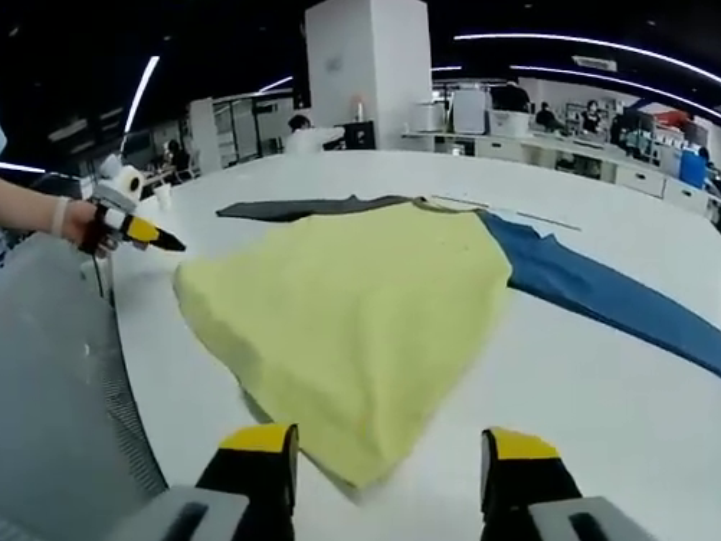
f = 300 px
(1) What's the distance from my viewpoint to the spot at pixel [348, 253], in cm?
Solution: I'd estimate 36.0 centimeters.
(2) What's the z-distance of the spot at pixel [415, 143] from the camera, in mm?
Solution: Roughly 2890 millimeters.
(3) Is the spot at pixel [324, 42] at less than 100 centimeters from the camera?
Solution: No.
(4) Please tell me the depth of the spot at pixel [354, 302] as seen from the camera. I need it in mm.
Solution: The depth is 270 millimeters.
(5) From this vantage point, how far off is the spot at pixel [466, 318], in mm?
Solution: About 236 millimeters.
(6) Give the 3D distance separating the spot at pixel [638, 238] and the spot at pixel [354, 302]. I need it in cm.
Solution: About 48.9 centimeters, straight-line.
